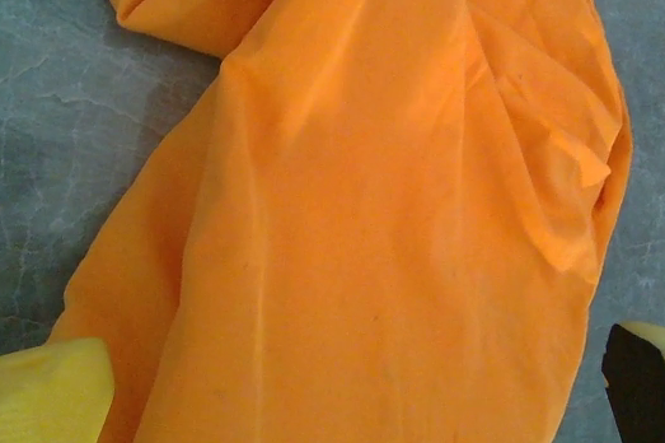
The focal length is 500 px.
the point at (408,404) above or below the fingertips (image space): below
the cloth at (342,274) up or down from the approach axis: down
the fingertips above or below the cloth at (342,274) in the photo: below
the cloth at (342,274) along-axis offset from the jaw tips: 0.073 m
